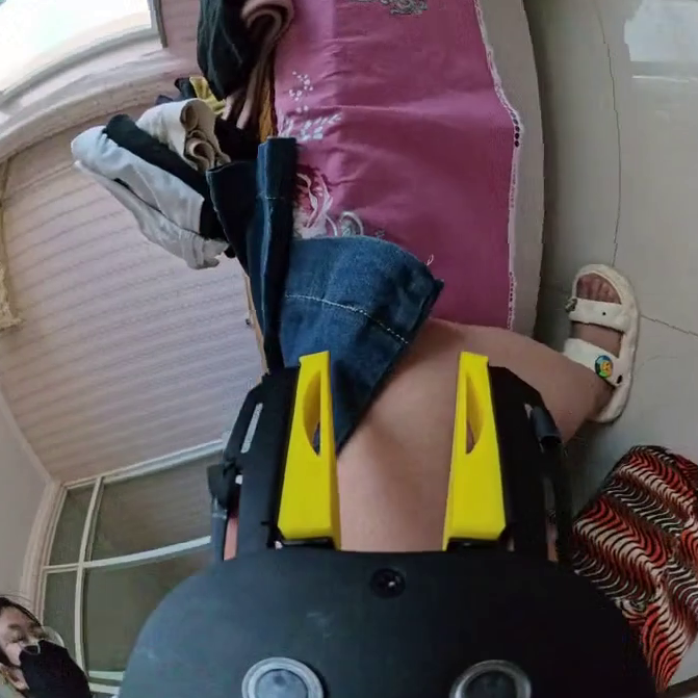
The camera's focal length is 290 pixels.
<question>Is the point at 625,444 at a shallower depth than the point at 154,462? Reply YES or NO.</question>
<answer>YES.</answer>
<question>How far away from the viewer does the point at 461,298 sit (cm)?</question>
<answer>36.5</answer>
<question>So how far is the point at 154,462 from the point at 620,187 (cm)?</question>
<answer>338.3</answer>
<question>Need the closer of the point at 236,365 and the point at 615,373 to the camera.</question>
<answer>point at 615,373</answer>
